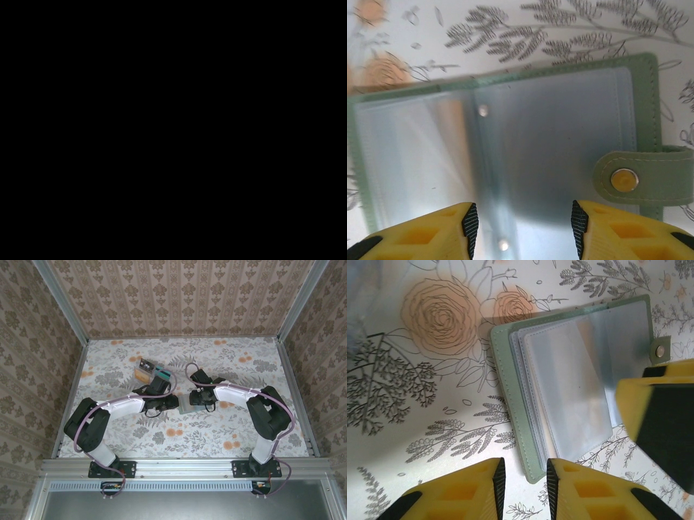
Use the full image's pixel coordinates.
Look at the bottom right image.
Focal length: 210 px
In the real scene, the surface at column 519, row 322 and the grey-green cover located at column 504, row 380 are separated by 3.5 centimeters, point to point.
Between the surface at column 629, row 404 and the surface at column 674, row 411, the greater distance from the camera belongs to the surface at column 629, row 404.
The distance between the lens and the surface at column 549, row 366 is 12.9 centimeters.
